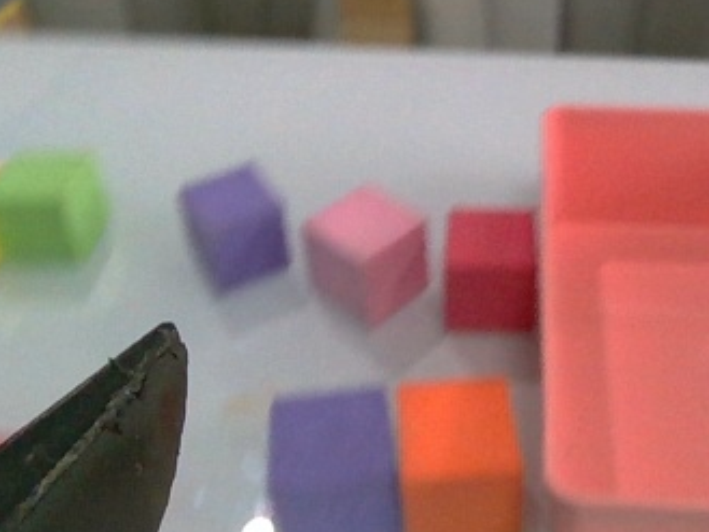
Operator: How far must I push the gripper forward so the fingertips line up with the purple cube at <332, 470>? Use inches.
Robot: About 8.1 in along the axis.
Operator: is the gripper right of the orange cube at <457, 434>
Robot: Yep.
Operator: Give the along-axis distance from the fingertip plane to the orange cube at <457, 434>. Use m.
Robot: Still 0.224 m.
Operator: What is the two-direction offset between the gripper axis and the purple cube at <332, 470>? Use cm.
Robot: The sideways and vertical offset from the gripper's axis to the purple cube at <332, 470> is 7.4 cm to the left and 26.0 cm down.
